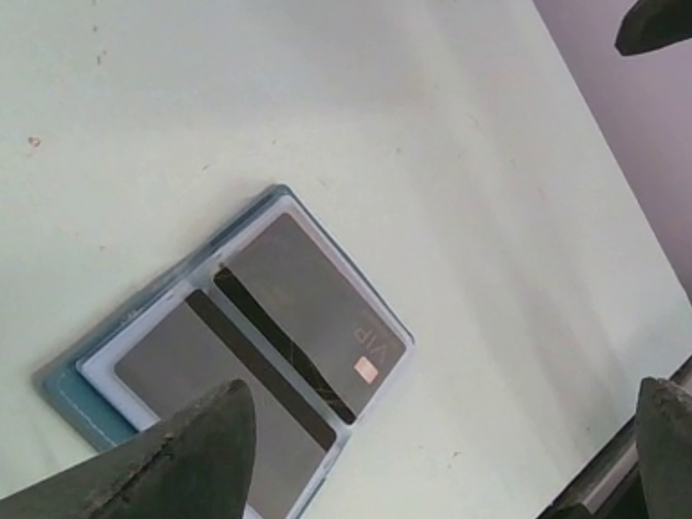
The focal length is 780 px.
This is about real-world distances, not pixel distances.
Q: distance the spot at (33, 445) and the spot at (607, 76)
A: Approximately 65.0 centimetres.
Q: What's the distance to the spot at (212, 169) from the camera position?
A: Approximately 36.7 centimetres.
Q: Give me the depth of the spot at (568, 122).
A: Approximately 65.2 centimetres.
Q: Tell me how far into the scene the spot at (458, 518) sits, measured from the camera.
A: Approximately 36.9 centimetres.
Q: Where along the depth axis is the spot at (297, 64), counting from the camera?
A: Approximately 44.0 centimetres.
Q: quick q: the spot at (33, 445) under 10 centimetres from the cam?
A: No.
